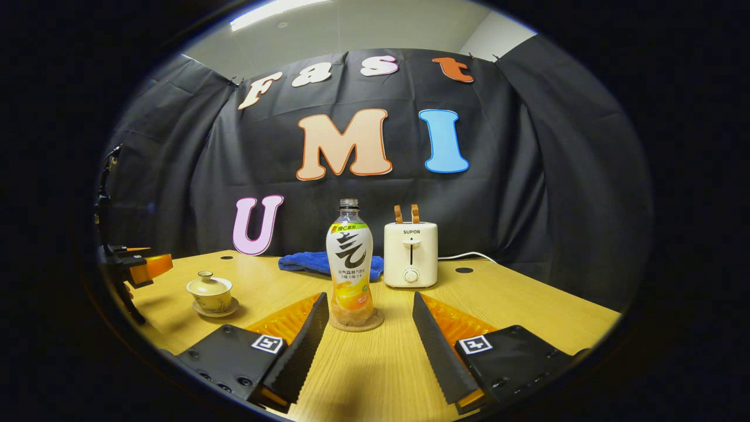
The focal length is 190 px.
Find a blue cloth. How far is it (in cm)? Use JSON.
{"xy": [306, 261], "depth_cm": 53.5}
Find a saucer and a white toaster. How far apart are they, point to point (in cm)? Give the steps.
Saucer: pixel (235, 302), depth: about 24.1 cm
White toaster: pixel (410, 239), depth: about 41.1 cm
Gap across the image: about 35.8 cm
Depth gap = 41.1 - 24.1 = 17.0 cm
Distance = sqrt(gap across the image^2 + depth gap^2) = sqrt(35.8^2 + 17.0^2) = 39.6 cm
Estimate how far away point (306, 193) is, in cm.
78.4
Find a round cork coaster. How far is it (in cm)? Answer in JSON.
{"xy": [373, 321], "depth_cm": 26.1}
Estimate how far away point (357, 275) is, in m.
0.24
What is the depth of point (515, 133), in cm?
68.0
